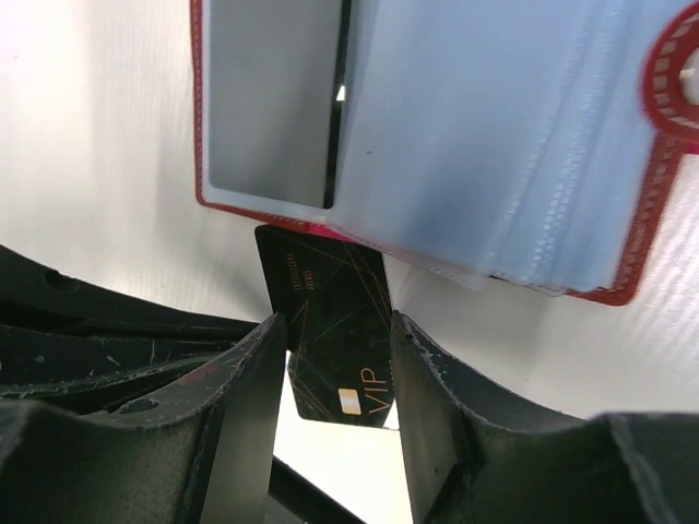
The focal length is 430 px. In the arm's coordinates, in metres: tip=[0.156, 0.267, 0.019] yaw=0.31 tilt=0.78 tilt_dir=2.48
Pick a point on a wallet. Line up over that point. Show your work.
Wallet: pixel (360, 120)
Going straight down, the gripper lands at: (353, 313)
Error right in the picture ≈ 0.009 m
Error up in the picture ≈ 0.067 m
Picture right, in the arm's axes = (cos(yaw), sin(yaw)) = (cos(0.31), sin(0.31)) = (0.952, 0.305)
Picture up, in the arm's axes = (-sin(yaw), cos(yaw)) = (-0.305, 0.952)
Move = error right × picture right + error up × picture up = 0.009 × (0.952, 0.305) + 0.067 × (-0.305, 0.952) = (-0.012, 0.067) m
Target = tip + move = (0.156, 0.267) + (-0.012, 0.067) = (0.144, 0.334) m
Length of the move = √((-0.012)² + 0.067²) = 0.068 m
Lined up already (within 0.02 m)? 0.068 ≥ 0.02, so no
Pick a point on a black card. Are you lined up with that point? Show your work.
Black card: pixel (329, 286)
Going straight down, the gripper lands at: (353, 313)
Error right in the picture ≈ -0.010 m
Error up in the picture ≈ 0.009 m
Picture right, in the arm's axes = (cos(yaw), sin(yaw)) = (cos(0.31), sin(0.31)) = (0.952, 0.305)
Picture up, in the arm's axes = (-sin(yaw), cos(yaw)) = (-0.305, 0.952)
Move = error right × picture right + error up × picture up = -0.010 × (0.952, 0.305) + 0.009 × (-0.305, 0.952) = (-0.012, 0.006) m
Target = tip + move = (0.156, 0.267) + (-0.012, 0.006) = (0.144, 0.273) m
Length of the move = √((-0.012)² + 0.006²) = 0.013 m
Lined up (within 0.02 m)? 0.013 < 0.02, so yes
